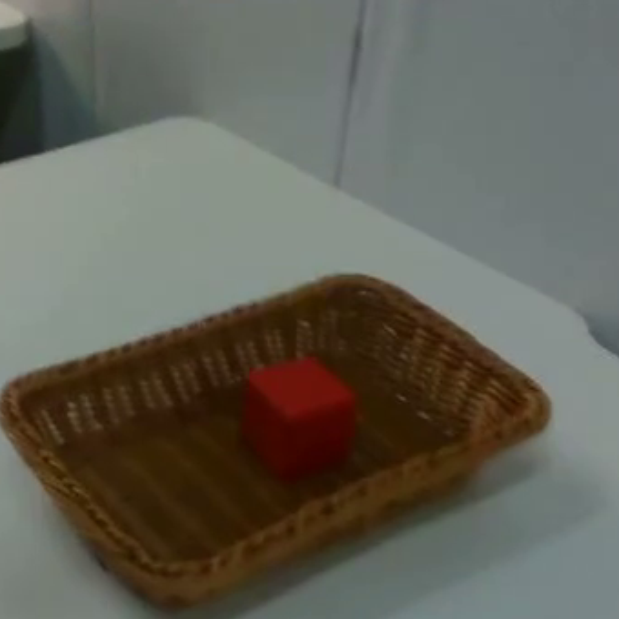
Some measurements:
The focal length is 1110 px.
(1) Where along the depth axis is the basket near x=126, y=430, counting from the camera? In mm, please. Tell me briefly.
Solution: 689 mm.
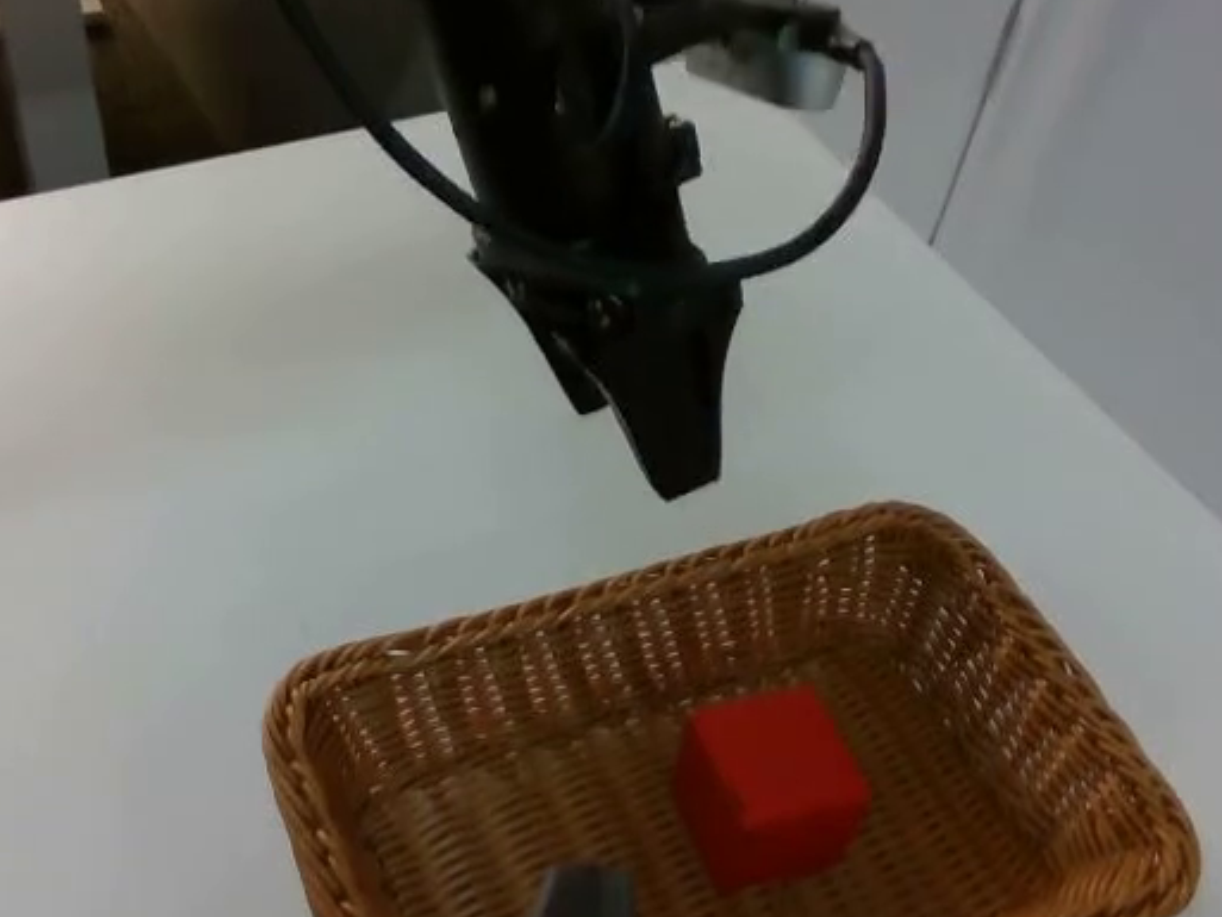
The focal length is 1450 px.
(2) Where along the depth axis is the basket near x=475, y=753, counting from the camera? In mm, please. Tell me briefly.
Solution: 550 mm.
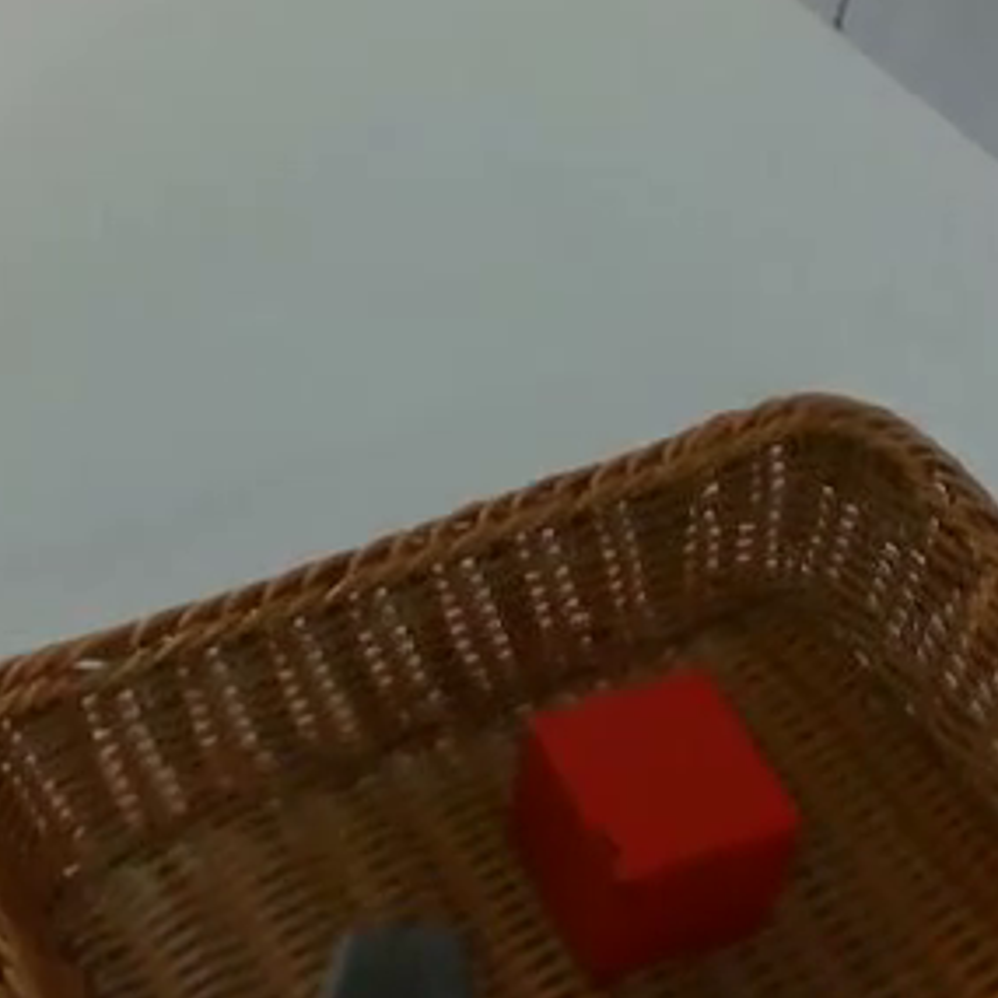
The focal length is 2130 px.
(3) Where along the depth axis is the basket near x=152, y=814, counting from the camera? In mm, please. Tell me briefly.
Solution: 541 mm.
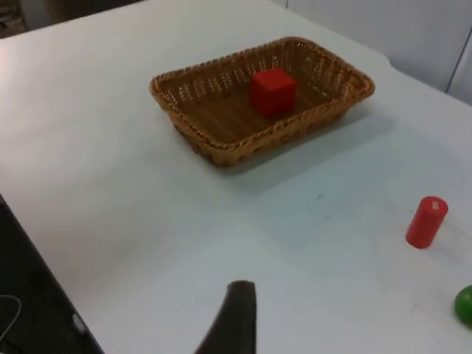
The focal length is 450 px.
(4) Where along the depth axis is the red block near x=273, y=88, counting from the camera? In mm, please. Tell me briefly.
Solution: 630 mm.
